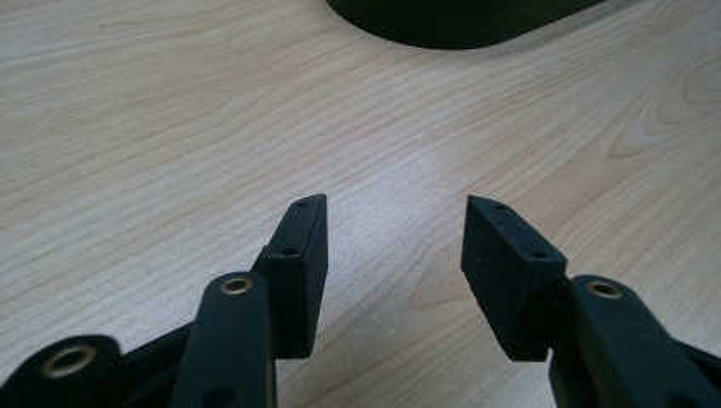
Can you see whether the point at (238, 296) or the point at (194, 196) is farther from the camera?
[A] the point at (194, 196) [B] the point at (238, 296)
A
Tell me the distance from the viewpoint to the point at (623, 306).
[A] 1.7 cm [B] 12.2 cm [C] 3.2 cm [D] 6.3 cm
D
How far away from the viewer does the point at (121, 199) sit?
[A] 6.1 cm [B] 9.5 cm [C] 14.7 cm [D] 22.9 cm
C
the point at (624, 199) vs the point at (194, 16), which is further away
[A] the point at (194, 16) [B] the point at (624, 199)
A
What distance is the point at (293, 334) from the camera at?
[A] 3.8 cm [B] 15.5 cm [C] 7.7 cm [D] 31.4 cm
C
